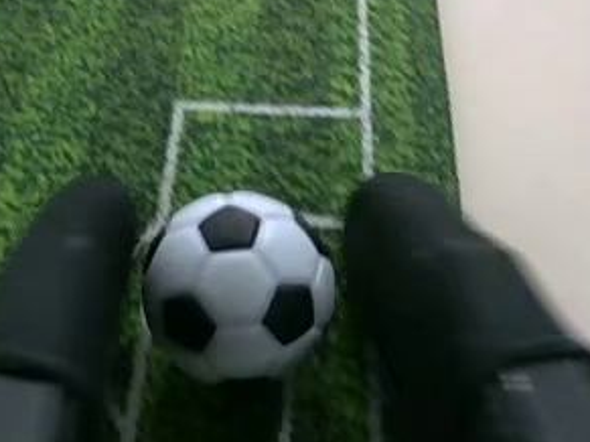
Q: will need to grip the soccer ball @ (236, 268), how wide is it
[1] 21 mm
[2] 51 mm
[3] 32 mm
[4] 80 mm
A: [1] 21 mm
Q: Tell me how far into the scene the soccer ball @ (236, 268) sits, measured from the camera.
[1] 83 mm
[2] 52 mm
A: [1] 83 mm
